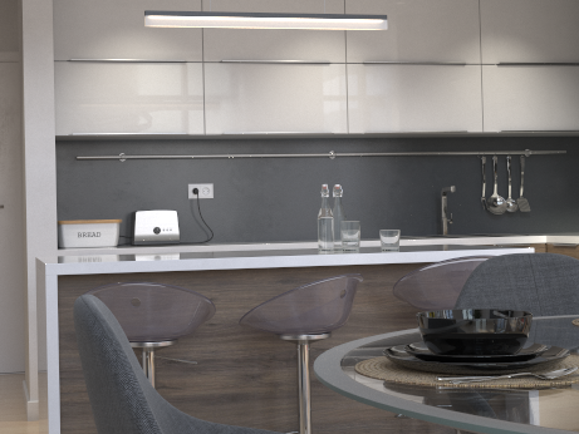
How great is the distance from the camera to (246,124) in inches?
242

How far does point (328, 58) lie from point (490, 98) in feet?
3.29

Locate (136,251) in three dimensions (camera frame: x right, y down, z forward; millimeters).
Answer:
(-786, 177, 5689)

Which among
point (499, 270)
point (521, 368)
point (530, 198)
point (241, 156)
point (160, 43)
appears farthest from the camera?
point (530, 198)

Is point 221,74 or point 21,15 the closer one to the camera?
point 21,15

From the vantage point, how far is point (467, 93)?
6.48m

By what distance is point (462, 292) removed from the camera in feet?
8.34

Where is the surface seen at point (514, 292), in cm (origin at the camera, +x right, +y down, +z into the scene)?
(51, 17, 258)

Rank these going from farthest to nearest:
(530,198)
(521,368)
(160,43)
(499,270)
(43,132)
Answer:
(530,198) → (160,43) → (43,132) → (499,270) → (521,368)

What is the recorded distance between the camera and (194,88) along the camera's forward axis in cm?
606

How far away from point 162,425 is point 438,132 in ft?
16.1

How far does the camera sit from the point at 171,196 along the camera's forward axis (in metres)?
6.35

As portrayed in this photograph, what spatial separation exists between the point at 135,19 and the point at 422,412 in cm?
501

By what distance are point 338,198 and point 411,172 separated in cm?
232

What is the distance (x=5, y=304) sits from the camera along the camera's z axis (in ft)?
23.8

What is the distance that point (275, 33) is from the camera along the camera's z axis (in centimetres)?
619

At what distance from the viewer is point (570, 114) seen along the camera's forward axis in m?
6.66

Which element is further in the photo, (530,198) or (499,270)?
(530,198)

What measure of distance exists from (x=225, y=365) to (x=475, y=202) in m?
3.06

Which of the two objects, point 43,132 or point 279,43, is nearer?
point 43,132

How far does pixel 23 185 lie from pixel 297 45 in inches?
66.7

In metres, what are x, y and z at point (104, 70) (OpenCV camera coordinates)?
(-0.99, -0.79, 5.93)

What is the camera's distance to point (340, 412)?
4.30 metres
